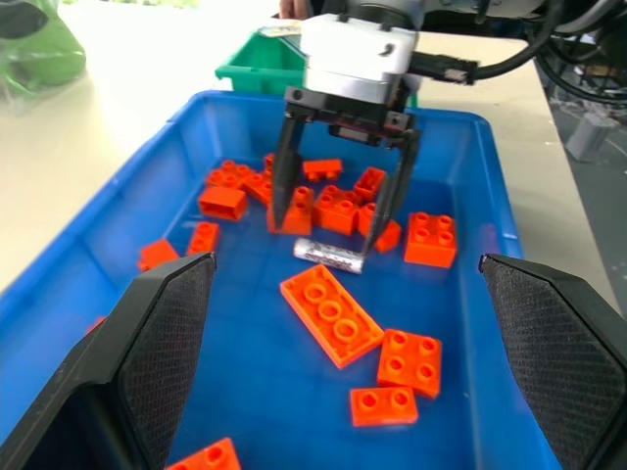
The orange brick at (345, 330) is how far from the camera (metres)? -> 0.214 m
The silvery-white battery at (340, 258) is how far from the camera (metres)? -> 0.249 m
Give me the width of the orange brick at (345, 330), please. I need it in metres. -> 0.029 m
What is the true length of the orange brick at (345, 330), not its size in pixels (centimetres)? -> 6.0 cm
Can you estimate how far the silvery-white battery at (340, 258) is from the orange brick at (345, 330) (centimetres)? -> 5.1 cm
